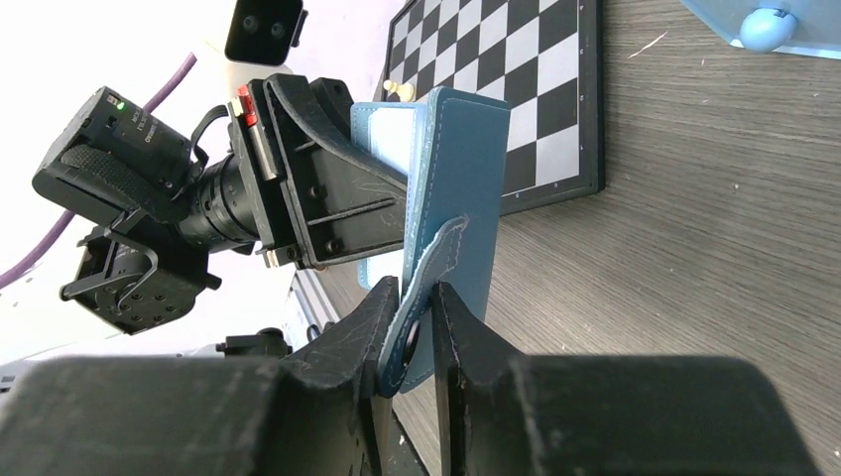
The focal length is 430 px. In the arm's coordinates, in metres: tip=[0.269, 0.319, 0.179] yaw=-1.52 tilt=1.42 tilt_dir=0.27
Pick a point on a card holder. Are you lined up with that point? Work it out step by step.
Card holder: at (466, 178)
Spot straight below the gripper: (662, 339)
Offset right in the picture ≈ 0.030 m (as if seen from straight overhead; perspective puts the point's pixel left of the landing spot)
Offset up in the picture ≈ 0.028 m
Picture right, in the arm's axes = (cos(yaw), sin(yaw)) = (cos(-1.52), sin(-1.52)) = (0.051, -0.999)
Picture up, in the arm's axes = (-sin(yaw), cos(yaw)) = (0.999, 0.051)
Move = offset right × picture right + offset up × picture up = 0.030 × (0.051, -0.999) + 0.028 × (0.999, 0.051) = (0.030, -0.029) m
Target = tip + move = (0.269, 0.319) + (0.030, -0.029) = (0.299, 0.290) m
Distance to move = √(0.030² + (-0.029)²) = 0.042 m
Lined up (within 0.02 m)? 0.042 ≥ 0.02, so no
